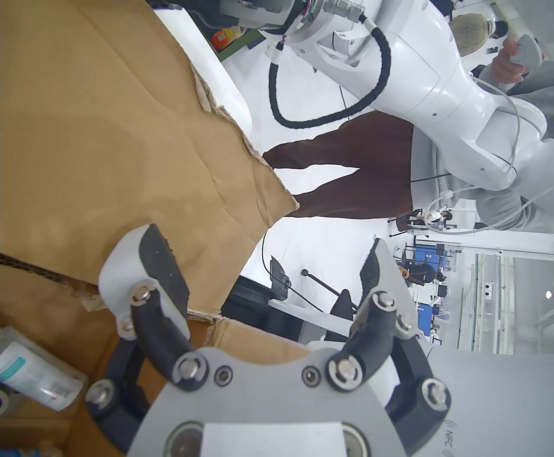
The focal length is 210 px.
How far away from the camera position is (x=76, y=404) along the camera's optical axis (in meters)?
0.204

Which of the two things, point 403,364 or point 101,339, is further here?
point 101,339

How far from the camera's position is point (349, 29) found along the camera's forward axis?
174mm

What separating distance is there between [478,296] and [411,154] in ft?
18.567

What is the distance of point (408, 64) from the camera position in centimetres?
20.7

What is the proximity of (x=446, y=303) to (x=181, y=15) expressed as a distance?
614.5 cm

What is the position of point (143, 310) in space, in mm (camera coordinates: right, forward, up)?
(-45, 72, -28)

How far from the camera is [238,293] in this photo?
29.88 inches

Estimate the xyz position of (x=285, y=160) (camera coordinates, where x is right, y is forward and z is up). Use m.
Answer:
(0.080, 1.046, 0.356)

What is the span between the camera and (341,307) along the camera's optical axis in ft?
4.418

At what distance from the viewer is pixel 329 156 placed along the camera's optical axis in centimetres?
84.3

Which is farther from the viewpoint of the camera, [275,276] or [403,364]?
[275,276]

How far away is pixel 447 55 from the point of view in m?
0.204

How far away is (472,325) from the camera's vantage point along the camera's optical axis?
157.22 inches

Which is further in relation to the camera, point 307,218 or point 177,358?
point 307,218

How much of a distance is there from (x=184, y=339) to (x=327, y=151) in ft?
2.926

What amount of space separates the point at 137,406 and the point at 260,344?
0.124 metres
